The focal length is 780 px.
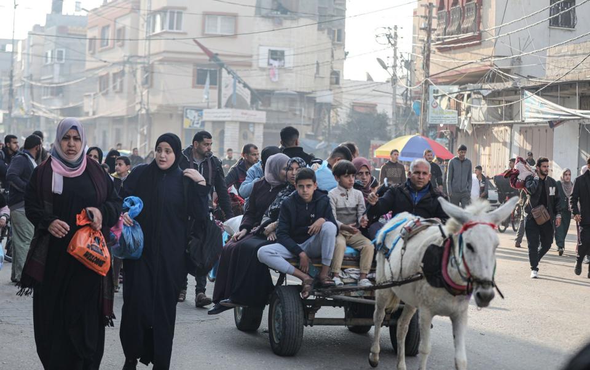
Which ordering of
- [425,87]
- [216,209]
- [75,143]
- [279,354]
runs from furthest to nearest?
1. [425,87]
2. [216,209]
3. [279,354]
4. [75,143]

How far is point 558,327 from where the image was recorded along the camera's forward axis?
866 cm

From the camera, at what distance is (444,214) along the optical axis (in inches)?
282

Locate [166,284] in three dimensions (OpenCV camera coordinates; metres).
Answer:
(-0.97, 0.74, 5.90)

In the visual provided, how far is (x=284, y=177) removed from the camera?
8.07m

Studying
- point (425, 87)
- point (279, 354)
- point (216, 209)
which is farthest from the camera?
point (425, 87)

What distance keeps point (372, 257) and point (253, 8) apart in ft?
173

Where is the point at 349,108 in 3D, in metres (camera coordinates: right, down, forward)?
(4.70, -6.64, 67.75)

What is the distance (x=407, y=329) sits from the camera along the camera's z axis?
6.61 m

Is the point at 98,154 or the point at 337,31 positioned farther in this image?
the point at 337,31

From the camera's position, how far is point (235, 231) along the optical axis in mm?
9195

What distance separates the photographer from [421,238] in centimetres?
605

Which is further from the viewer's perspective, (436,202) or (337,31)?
(337,31)

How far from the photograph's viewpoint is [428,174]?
6984 millimetres

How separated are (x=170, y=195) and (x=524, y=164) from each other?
865cm

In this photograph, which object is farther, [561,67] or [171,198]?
[561,67]

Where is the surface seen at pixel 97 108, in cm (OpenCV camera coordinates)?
(-1710, -659, 6788)

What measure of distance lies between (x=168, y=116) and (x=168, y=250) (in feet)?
179

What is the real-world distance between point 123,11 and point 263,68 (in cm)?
1387

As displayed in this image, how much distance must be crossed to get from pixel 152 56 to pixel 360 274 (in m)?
53.9

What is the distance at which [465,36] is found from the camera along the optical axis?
32.6m

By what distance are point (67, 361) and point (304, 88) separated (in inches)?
2112

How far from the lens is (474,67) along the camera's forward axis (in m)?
32.1
